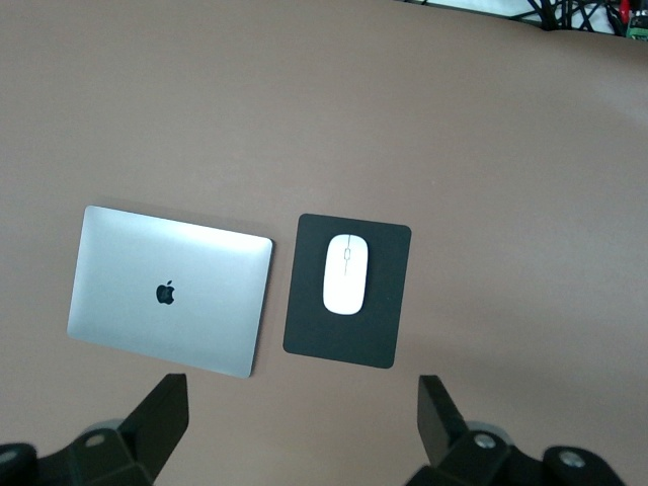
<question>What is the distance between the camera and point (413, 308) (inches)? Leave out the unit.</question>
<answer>22.0</answer>
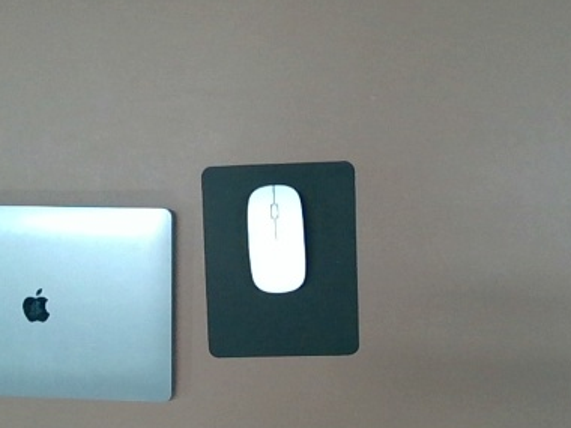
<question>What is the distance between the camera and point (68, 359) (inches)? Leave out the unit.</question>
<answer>24.8</answer>
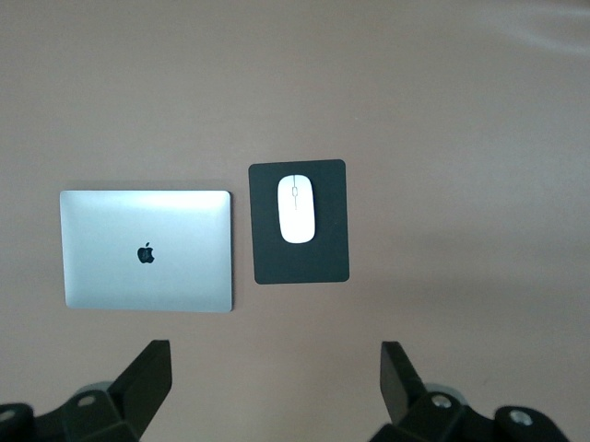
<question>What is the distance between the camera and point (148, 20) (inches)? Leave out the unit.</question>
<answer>23.4</answer>
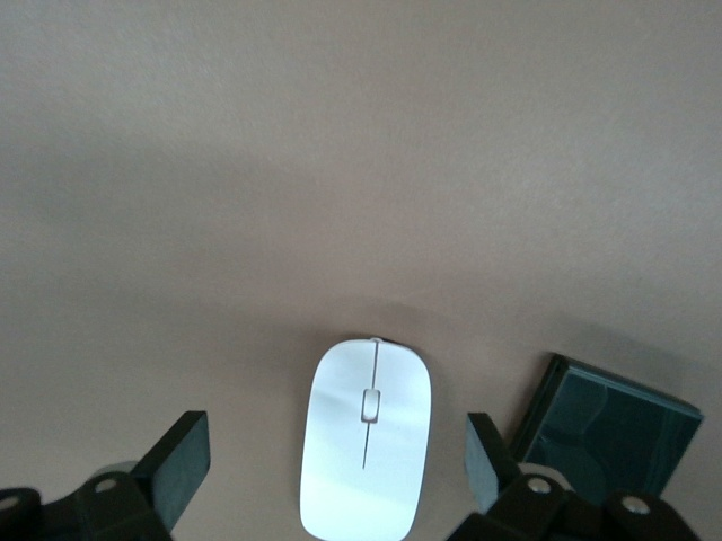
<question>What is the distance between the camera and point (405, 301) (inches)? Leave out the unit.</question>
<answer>8.0</answer>
